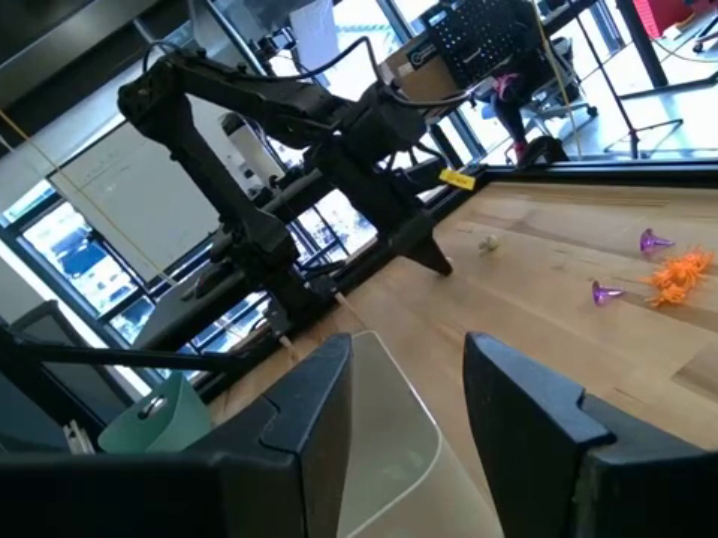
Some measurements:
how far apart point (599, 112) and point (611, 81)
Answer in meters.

0.22

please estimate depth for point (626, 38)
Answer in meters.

3.32

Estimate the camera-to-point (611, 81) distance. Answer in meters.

3.12

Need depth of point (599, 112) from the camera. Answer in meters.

3.28

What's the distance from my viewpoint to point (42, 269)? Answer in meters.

3.47

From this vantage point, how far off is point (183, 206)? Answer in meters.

3.44

